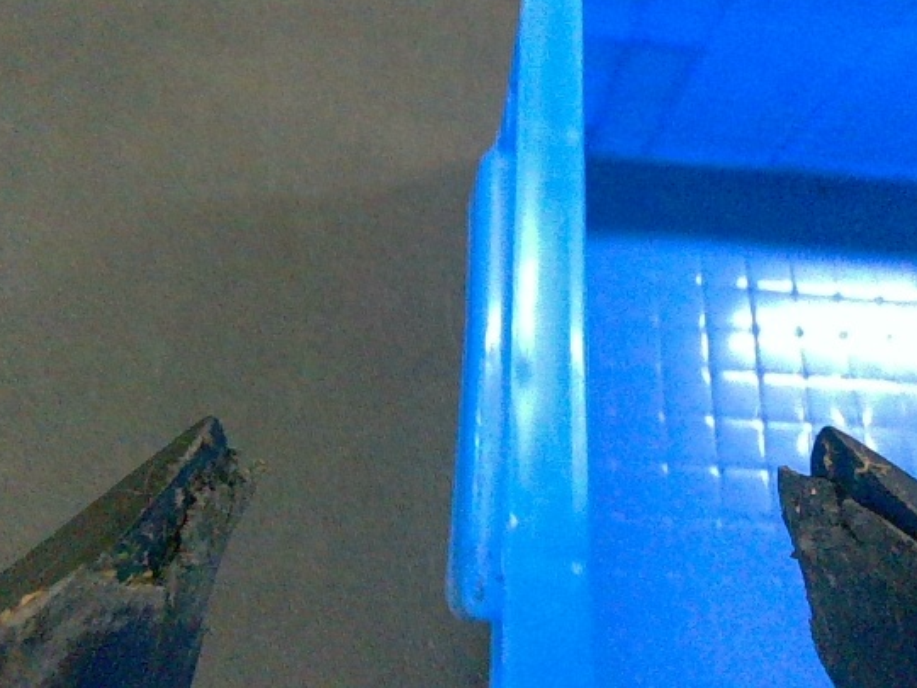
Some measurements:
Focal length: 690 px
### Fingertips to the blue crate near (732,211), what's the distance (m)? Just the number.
0.261

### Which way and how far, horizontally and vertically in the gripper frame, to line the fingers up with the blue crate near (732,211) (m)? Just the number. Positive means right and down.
[0.118, 0.061]

